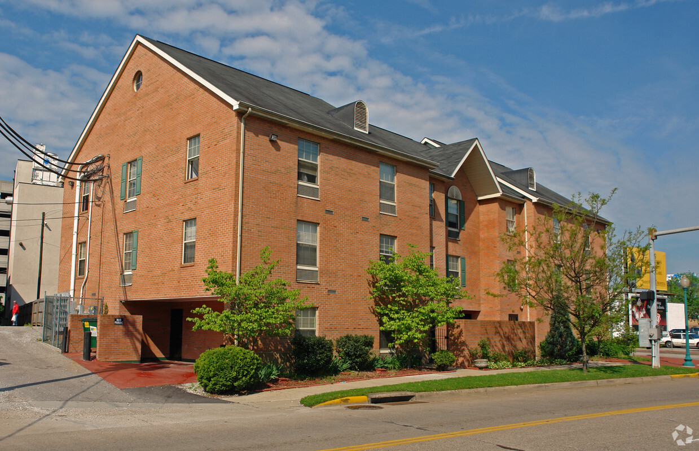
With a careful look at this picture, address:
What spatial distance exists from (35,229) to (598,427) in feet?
193

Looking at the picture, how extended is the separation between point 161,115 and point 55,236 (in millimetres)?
37644

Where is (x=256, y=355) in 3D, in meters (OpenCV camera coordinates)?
(-2.74, 3.85, 16.50)

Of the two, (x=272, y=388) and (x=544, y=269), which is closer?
(x=272, y=388)

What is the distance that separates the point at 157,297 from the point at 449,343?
40.5 feet

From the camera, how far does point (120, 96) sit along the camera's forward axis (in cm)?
2572

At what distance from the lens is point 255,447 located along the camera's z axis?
28.7ft

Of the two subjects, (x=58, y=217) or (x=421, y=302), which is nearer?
(x=421, y=302)

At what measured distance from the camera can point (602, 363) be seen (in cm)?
2645

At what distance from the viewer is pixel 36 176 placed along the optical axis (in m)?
57.6

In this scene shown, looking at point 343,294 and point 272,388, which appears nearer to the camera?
point 272,388

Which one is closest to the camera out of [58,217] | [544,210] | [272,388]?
[272,388]

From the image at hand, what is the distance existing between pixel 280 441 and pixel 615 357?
88.6ft

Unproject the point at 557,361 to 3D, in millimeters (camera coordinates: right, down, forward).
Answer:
(10313, 6754, 27719)

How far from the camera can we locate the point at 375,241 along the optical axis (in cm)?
2297

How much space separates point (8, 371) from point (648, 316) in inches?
985

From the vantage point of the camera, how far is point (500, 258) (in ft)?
99.0

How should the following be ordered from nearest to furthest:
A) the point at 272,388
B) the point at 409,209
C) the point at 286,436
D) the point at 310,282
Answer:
the point at 286,436 < the point at 272,388 < the point at 310,282 < the point at 409,209

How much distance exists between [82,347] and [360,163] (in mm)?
13272

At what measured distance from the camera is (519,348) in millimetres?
27234

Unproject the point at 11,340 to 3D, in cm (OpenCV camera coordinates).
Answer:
(-1409, 477, 2323)

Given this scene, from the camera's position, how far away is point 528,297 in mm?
29500

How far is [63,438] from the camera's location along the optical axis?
9.34 meters
